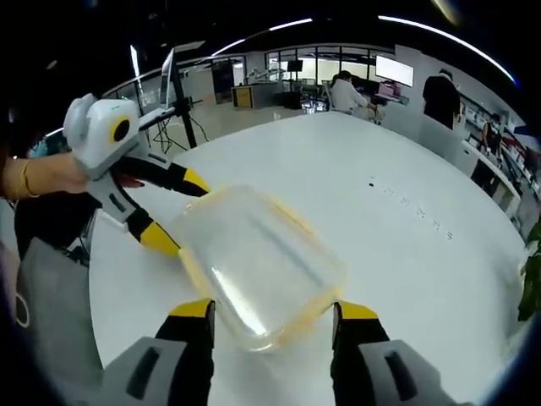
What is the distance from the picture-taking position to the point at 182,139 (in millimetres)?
2555

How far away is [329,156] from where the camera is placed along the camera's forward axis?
42.1 cm

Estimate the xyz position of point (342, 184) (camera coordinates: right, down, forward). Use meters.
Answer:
(0.141, -0.062, 0.331)

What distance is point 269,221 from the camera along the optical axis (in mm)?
223

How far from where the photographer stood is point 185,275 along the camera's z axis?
0.207m

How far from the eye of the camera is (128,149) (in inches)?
5.95

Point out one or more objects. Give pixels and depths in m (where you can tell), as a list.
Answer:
- container (258, 264)
- laptop (166, 81): 0.402 m

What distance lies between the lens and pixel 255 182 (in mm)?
346

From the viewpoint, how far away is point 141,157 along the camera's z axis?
0.165m

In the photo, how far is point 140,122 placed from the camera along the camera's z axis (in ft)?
1.566

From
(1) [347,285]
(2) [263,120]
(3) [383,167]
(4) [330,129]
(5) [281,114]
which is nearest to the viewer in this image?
(1) [347,285]

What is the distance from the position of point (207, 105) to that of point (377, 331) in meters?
6.288

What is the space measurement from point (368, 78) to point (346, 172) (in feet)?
17.178

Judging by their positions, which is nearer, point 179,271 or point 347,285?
point 347,285

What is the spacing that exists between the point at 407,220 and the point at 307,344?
0.876 feet

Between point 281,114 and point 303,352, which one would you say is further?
point 281,114

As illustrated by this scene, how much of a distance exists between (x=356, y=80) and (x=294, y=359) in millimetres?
4728

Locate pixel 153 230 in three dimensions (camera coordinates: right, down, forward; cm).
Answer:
(-11.4, 1.4, 14.4)
